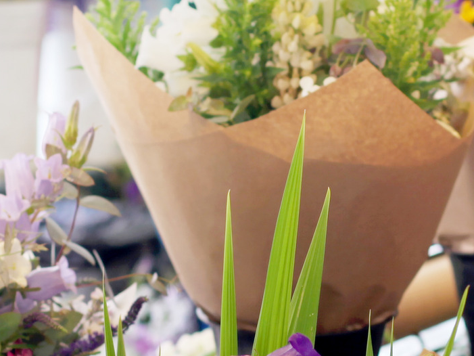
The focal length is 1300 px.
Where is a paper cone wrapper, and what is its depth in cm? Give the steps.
Position in the image: (255, 162)
Edges: (115, 133), (434, 224)
Size in pixels = sqrt((434 - 115)^2 + (224 - 133)^2) = 332 px
True size: about 33.7 cm
Distance = focal length * true size / size in pixels = 1300 * 33.7 / 332 = 132.0 cm
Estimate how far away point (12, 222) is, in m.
1.204
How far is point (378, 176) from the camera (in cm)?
130.8
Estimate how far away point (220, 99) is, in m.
1.353
